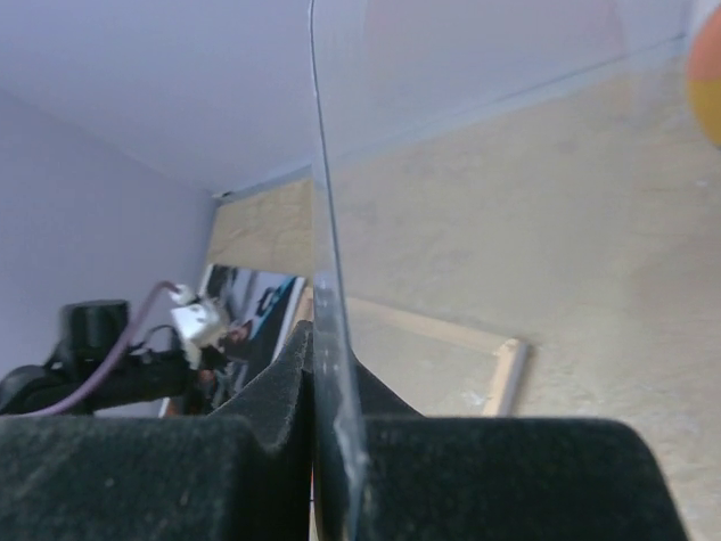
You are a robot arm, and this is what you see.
Where along the depth axis is the spot at pixel column 81, row 131, counting from the camera?
[A] 182.2 centimeters
[B] 86.3 centimeters
B

What distance is the spot at pixel column 639, row 352 from the camera at?
[A] 43.9 centimeters
[B] 21.4 centimeters
A

Please compute the straight-line distance between the spot at pixel column 91, row 346 and the spot at pixel column 481, row 273.
[A] 21.8 centimeters
[B] 42.7 centimeters
[C] 83.8 centimeters
B

How far is the spot at pixel column 362, row 114 from me, looking through this camera?
[A] 423.9 centimeters
[B] 70.0 centimeters
[C] 127.6 centimeters
[D] 232.5 centimeters
B

Report the depth value at the spot at pixel column 91, row 346.
[A] 29.1 centimeters
[B] 49.3 centimeters
B

The spot at pixel column 172, row 333 is how far from the camera?
[A] 129.2 centimeters
[B] 59.3 centimeters
[C] 27.2 centimeters
[D] 281.7 centimeters
B

Determine whether the spot at pixel column 498, row 342 is located at a distance greater than 100 centimeters from the camera.
[A] Yes
[B] No
B

What is the true 3D distance from the spot at pixel column 639, row 352 to the spot at pixel column 172, row 333?
[A] 230.8 centimeters
[B] 22.9 centimeters
[C] 49.5 centimeters
[D] 106.9 centimeters
C

